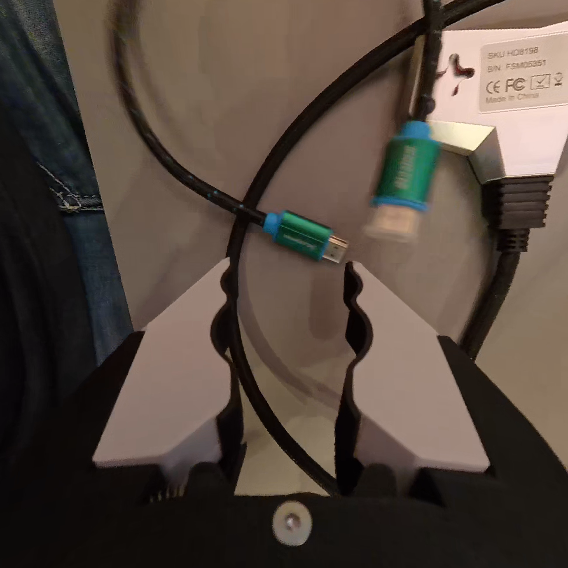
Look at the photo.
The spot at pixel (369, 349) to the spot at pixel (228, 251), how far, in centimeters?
11.4 cm
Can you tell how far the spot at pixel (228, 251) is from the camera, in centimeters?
18.1 cm
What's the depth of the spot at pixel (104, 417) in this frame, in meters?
0.069 m
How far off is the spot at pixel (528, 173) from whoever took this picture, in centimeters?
13.6 cm
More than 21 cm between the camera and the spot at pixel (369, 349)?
No
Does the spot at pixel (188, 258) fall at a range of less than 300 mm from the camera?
Yes
